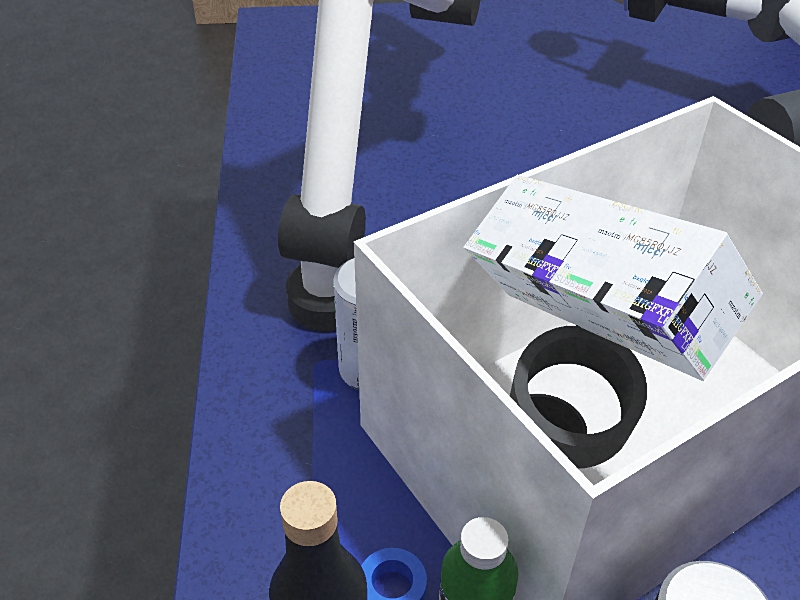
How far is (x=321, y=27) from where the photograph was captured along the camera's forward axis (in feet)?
2.498

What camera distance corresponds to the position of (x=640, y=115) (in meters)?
1.168

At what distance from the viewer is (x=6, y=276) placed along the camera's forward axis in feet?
6.606

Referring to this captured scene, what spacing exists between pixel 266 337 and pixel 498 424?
38.0cm

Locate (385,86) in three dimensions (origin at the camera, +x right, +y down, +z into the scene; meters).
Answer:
(-0.020, -0.301, 1.217)

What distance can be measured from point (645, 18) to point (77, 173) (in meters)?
1.687

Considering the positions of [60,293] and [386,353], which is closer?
[386,353]

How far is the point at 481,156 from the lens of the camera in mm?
1096

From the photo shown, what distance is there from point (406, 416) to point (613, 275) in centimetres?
20.9

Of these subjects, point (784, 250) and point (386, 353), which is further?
point (784, 250)

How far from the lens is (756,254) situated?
0.805m

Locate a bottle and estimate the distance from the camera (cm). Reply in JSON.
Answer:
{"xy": [479, 564], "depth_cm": 54.6}

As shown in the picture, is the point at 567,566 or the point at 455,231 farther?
the point at 455,231

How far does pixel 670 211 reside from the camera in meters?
0.856

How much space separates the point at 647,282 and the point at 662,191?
313 millimetres

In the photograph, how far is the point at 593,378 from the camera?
0.827 metres

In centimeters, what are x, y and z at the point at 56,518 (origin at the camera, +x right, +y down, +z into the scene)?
(-61.9, 39.4, 155.7)

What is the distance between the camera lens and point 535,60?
1.273 meters
